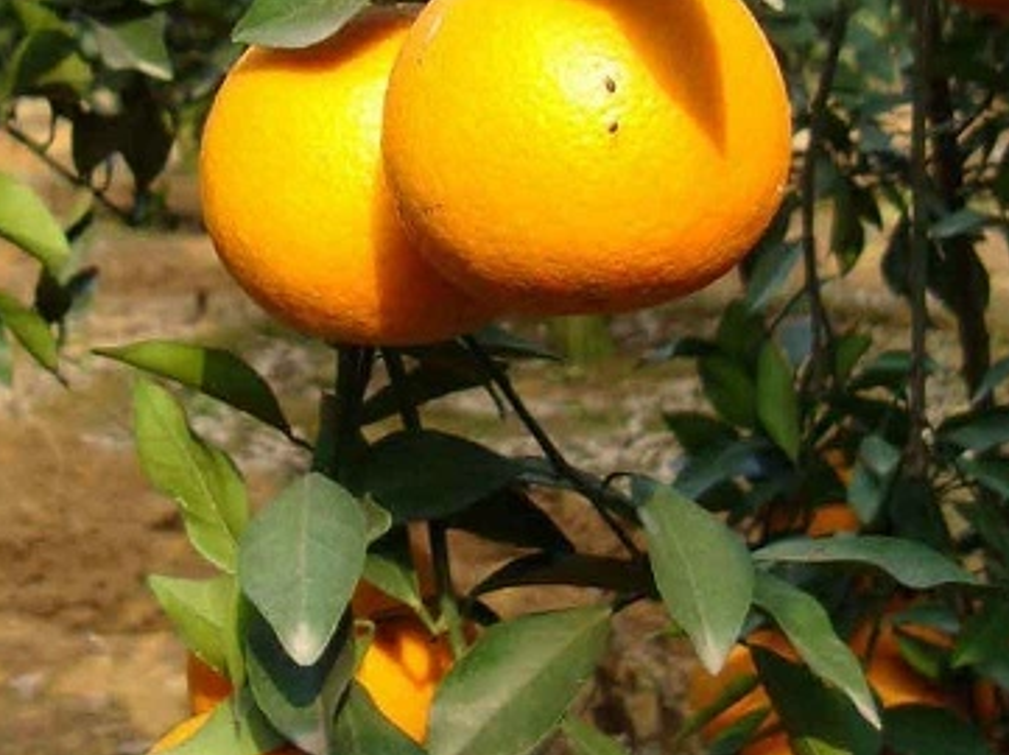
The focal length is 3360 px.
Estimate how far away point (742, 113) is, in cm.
69.4
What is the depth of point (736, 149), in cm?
69.2
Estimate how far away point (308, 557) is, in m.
0.704
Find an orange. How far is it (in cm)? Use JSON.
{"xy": [585, 127], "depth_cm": 67.2}
